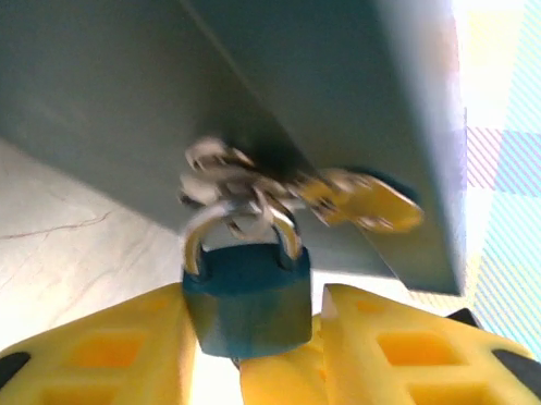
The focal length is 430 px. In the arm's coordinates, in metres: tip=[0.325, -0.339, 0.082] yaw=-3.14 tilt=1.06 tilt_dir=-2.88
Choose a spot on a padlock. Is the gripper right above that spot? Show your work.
Padlock: at (246, 293)
Where the gripper would land: (259, 306)
Gap right in the picture ~ -0.011 m
Gap up in the picture ~ 0.010 m
Picture right, in the arm's axes = (cos(yaw), sin(yaw)) = (cos(-3.14), sin(-3.14)) = (-1.000, -0.002)
Picture up, in the arm's axes = (-sin(yaw), cos(yaw)) = (0.002, -1.000)
Move = gap right * picture right + gap up * picture up = -0.011 * (-1.000, -0.002) + 0.010 * (0.002, -1.000) = (0.011, -0.010) m
Goal = tip + move = (0.325, -0.339) + (0.011, -0.010) = (0.336, -0.349) m
Distance to move = sqrt(0.011**2 + (-0.010)**2) = 0.015 m
Lined up (within 0.02 m)? 0.015 < 0.02, so yes
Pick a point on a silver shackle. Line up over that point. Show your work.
Silver shackle: at (226, 209)
Where the gripper would land: (259, 306)
Gap right in the picture ~ -0.015 m
Gap up in the picture ~ 0.028 m
Picture right, in the arm's axes = (cos(yaw), sin(yaw)) = (cos(-3.14), sin(-3.14)) = (-1.000, -0.002)
Picture up, in the arm's axes = (-sin(yaw), cos(yaw)) = (0.002, -1.000)
Move = gap right * picture right + gap up * picture up = -0.015 * (-1.000, -0.002) + 0.028 * (0.002, -1.000) = (0.015, -0.028) m
Goal = tip + move = (0.325, -0.339) + (0.015, -0.028) = (0.340, -0.367) m
Distance to move = sqrt(0.015**2 + (-0.028)**2) = 0.032 m
Lined up to begin with (within 0.02 m)? 0.032 >= 0.02, so no
